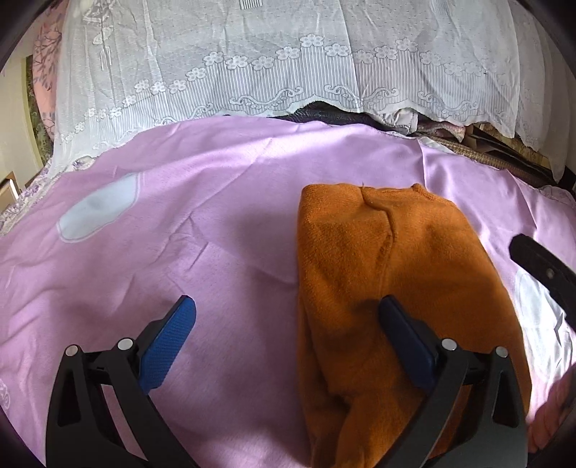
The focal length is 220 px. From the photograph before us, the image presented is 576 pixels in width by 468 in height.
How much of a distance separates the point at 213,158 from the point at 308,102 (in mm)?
318

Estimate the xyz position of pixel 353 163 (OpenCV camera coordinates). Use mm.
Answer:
(99, -106, 303)

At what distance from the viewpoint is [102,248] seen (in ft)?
0.552

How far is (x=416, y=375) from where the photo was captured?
0.063 metres

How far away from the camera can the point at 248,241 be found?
0.589 ft

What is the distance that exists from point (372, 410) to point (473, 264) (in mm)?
109

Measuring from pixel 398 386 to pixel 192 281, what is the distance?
0.444 ft

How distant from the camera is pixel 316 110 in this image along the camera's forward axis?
0.467 metres

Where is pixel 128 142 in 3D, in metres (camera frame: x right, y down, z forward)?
(-0.401, -0.237, 0.421)

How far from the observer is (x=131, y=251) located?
0.165 metres

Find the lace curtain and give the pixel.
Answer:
[252, 54]

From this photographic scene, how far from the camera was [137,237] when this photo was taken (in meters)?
0.180

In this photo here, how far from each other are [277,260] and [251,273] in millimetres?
25

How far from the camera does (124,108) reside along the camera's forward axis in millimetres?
429

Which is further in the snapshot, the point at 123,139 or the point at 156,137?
the point at 123,139

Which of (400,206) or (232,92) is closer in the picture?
(400,206)

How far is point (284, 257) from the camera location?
0.573ft

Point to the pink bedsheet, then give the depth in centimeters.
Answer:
[223, 201], 21.4 centimeters

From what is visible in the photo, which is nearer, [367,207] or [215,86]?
[367,207]

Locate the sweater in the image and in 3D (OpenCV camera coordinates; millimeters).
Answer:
(392, 288), at (55, 27, 104)
